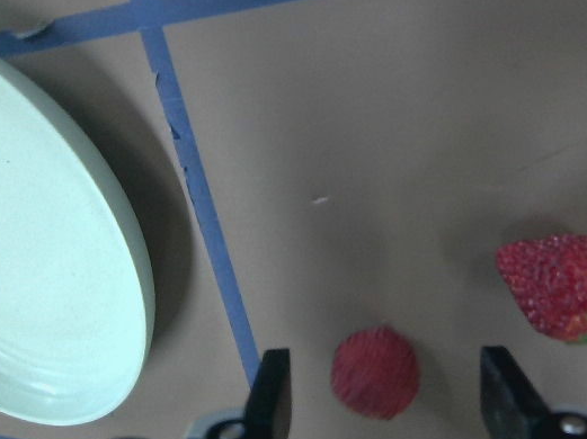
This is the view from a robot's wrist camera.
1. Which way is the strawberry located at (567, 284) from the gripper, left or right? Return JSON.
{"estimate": "right"}
